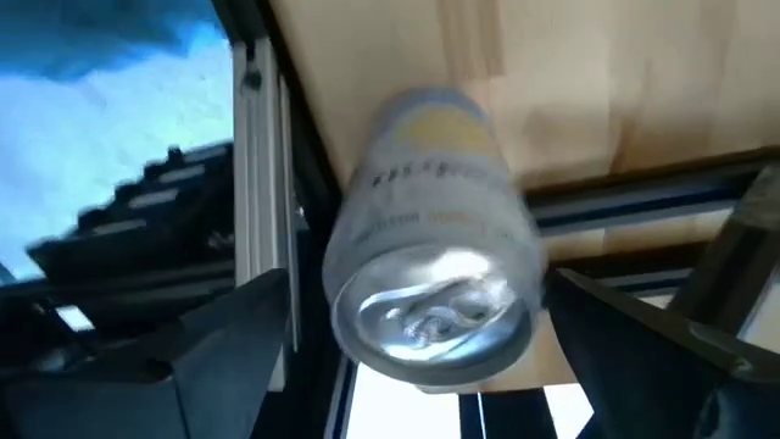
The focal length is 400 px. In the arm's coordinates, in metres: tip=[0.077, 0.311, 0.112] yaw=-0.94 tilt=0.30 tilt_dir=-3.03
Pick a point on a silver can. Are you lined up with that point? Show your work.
Silver can: pixel (433, 261)
Where the gripper would land: (428, 287)
Offset right in the image ≈ 0.001 m
Offset up in the image ≈ 0.008 m
Image right, in the arm's axes = (cos(yaw), sin(yaw)) = (cos(-0.94), sin(-0.94)) = (0.590, -0.808)
Image up, in the arm's axes = (-sin(yaw), cos(yaw)) = (0.808, 0.590)
Move = offset right × image right + offset up × image up = 0.001 × (0.590, -0.808) + 0.008 × (0.808, 0.590) = (0.007, 0.004) m
Target = tip + move = (0.077, 0.311) + (0.007, 0.004) = (0.084, 0.315) m
Distance to move = √(0.007² + 0.004²) = 0.008 m
Lined up (within 0.02 m)? 0.008 < 0.02, so yes
